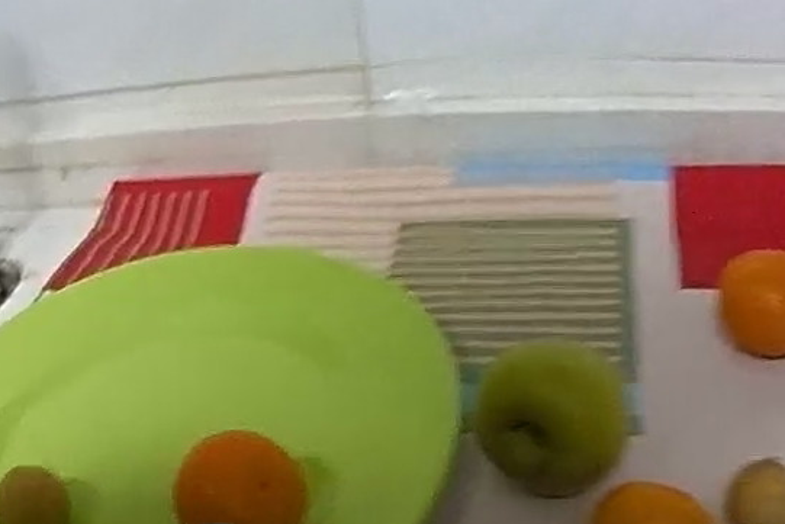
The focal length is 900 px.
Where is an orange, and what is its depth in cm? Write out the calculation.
Pixel: (768, 291)
Edges: (772, 250), (772, 357)
Span in the image = 357 − 250 = 107 px
Real span ≈ 4.0 cm
Distance from the camera = focal length × real span ÷ span in the image = 900 × 4.0 ÷ 107 = 33.6 cm
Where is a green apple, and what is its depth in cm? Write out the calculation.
Pixel: (550, 415)
Edges: (549, 341), (549, 497)
Span in the image = 497 − 341 = 156 px
Real span ≈ 4.8 cm
Distance from the camera = focal length × real span ÷ span in the image = 900 × 4.8 ÷ 156 = 27.7 cm
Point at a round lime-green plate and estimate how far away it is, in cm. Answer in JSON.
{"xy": [124, 369], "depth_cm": 33.6}
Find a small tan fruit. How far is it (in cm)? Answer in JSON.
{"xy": [768, 500], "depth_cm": 25.2}
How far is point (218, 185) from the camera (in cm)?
43.9
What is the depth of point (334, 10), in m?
0.417
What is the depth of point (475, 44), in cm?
42.4
